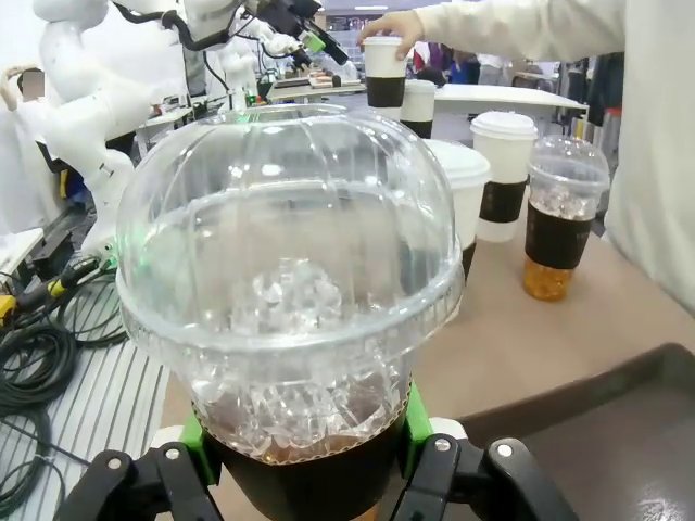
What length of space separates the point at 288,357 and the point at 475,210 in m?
0.286

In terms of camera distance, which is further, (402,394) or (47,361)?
(47,361)

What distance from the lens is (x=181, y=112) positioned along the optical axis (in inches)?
86.21

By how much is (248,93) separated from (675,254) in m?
2.577

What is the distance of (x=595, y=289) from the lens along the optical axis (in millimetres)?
415

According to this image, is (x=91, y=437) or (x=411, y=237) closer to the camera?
(x=411, y=237)

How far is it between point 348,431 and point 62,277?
31.12 inches

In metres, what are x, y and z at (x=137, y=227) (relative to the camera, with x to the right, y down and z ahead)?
(-0.045, -0.009, 0.076)

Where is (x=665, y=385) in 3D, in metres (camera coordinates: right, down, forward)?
(0.302, 0.111, 0.274)

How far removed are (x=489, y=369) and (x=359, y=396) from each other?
10.95 inches

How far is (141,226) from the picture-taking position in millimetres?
75

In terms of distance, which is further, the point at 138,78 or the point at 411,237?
the point at 138,78

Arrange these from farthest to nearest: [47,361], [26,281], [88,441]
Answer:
[26,281] → [47,361] → [88,441]

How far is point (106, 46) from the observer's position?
5.706 ft

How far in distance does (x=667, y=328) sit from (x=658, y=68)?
0.353 meters

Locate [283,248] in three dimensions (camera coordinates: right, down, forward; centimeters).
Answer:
(-1.2, -0.4, 7.1)

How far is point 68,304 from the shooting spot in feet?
2.270

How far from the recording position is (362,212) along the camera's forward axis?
0.237 ft

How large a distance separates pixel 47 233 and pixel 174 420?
11.713 feet

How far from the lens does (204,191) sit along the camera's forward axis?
0.232 feet

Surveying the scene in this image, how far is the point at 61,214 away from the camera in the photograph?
10.106 ft

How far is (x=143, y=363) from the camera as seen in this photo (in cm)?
55.3

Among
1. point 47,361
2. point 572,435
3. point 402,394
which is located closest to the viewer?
point 402,394
